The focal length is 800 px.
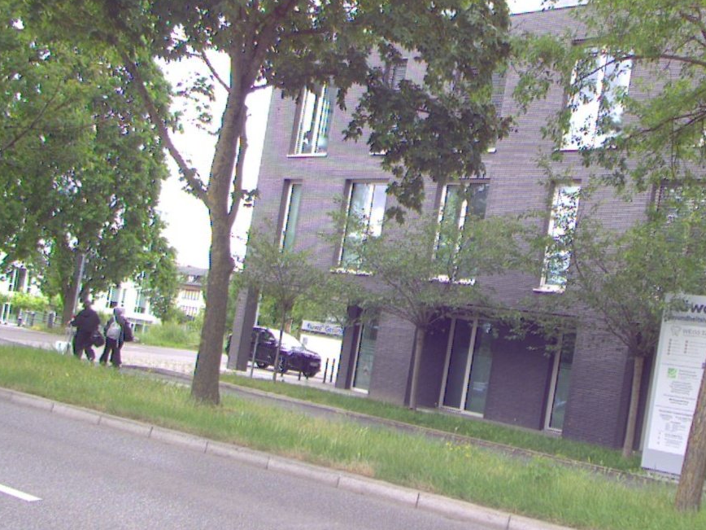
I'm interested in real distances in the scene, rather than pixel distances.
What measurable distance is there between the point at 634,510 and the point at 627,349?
11204 millimetres

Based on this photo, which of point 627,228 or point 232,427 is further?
point 627,228

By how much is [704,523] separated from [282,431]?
525cm

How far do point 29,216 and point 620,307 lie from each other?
91.6 ft

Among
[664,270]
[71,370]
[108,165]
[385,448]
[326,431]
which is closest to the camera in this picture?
[385,448]

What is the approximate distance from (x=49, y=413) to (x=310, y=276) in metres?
10.0

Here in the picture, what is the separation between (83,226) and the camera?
35.7 meters

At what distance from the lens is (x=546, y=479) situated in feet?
27.9

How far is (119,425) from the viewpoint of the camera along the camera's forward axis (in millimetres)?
10542

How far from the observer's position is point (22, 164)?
20.2 meters

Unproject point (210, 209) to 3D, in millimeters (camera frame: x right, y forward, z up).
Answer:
(-2126, 12597, 782)

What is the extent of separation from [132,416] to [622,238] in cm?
992

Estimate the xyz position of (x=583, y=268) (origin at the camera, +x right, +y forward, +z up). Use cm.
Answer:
(463, 1582, -6)

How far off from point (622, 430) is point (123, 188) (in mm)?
24768

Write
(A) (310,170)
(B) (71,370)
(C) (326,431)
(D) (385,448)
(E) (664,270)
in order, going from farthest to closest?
(A) (310,170)
(B) (71,370)
(E) (664,270)
(C) (326,431)
(D) (385,448)

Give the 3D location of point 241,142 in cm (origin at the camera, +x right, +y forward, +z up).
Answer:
(-180, 1392, 193)

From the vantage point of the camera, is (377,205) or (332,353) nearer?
(377,205)

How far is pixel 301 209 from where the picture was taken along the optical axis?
2586cm

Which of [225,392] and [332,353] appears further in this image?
[332,353]

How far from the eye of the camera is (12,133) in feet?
64.9

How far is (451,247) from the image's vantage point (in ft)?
56.3

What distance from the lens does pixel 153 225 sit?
39666 mm

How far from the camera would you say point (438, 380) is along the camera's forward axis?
22938mm
